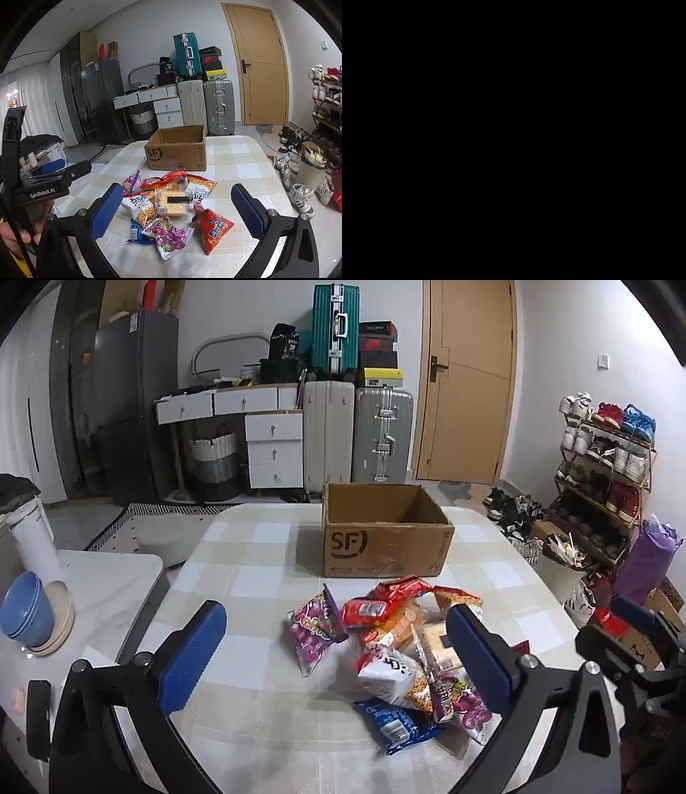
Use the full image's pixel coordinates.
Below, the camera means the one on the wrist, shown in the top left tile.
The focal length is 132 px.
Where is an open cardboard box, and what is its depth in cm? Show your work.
Location: (177, 154)
Opposite edges: (144, 150), (206, 147)
Span in pixels = sqrt((206 - 144)^2 + (150 - 147)^2) = 62 px
Real span: about 21.4 cm
Depth = focal length * real span / span in pixels = 132 * 21.4 / 62 = 45.6 cm
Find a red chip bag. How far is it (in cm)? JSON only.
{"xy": [213, 230], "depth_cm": 20.6}
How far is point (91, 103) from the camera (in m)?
1.98
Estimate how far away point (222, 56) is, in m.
1.73
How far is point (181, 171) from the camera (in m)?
0.40
